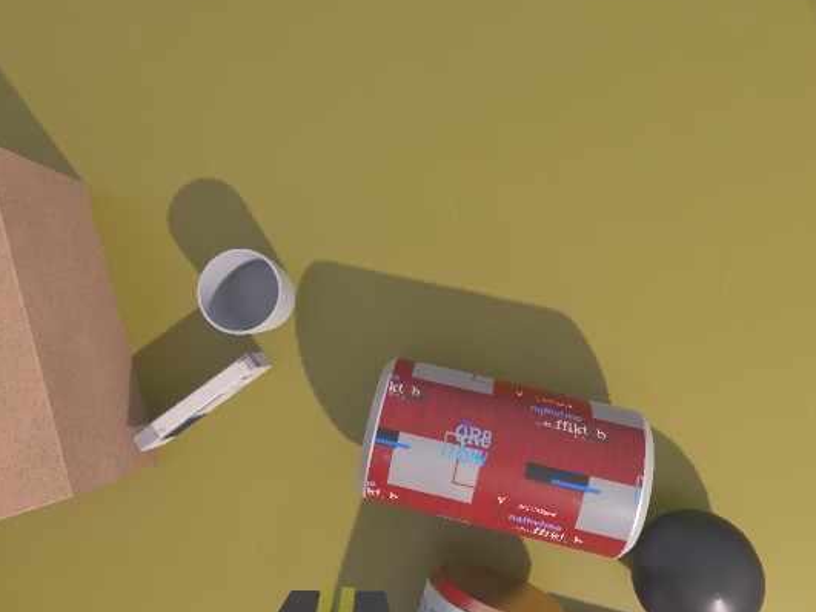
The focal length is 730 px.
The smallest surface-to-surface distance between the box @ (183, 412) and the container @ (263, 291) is 9 mm.
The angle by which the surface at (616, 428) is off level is 49°.
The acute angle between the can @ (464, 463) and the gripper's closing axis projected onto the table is 12°.
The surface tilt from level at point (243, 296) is 0°.
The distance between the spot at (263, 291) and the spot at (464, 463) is 145 mm.
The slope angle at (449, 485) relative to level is 25°.
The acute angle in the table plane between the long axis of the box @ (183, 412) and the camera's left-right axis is 36°.
